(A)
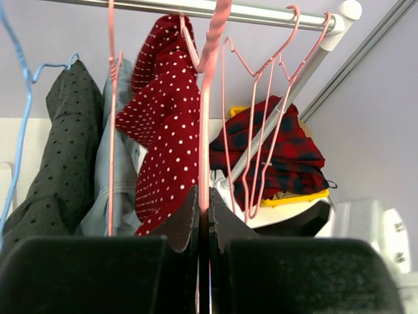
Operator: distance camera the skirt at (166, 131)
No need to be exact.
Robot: 0.25 m
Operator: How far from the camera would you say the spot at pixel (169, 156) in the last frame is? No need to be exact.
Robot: 0.24 m
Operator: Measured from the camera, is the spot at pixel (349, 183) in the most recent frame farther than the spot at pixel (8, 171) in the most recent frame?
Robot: yes
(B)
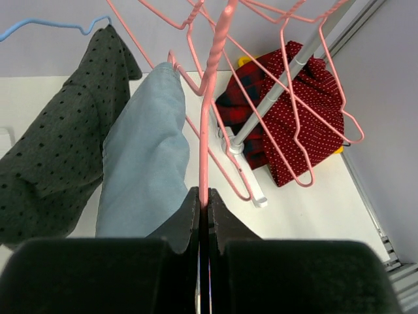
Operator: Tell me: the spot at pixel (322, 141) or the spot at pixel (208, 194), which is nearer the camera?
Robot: the spot at pixel (208, 194)
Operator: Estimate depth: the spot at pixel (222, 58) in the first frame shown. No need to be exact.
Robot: 0.69 m
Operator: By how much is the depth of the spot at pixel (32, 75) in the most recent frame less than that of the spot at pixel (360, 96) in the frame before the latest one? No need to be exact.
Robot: 0.18 m
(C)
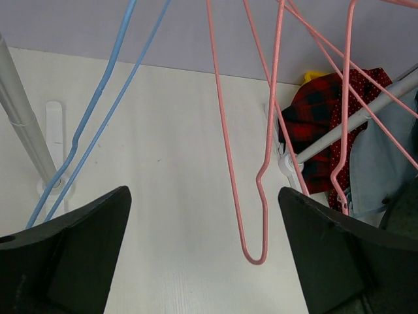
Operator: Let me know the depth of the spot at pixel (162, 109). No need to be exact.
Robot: 0.62 m
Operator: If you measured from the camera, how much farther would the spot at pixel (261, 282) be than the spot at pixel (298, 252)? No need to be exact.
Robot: 0.40 m
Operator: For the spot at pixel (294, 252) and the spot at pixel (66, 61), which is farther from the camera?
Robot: the spot at pixel (66, 61)
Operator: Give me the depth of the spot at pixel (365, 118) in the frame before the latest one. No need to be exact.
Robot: 0.84 m
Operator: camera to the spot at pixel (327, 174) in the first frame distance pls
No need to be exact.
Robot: 0.99 m
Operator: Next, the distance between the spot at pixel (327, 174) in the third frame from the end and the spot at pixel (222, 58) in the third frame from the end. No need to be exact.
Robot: 0.62 m
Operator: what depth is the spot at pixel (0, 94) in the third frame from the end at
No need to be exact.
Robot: 0.63 m
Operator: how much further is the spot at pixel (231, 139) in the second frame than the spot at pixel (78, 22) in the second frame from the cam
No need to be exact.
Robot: 0.15 m
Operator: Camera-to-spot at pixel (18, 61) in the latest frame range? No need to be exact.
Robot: 0.56 m
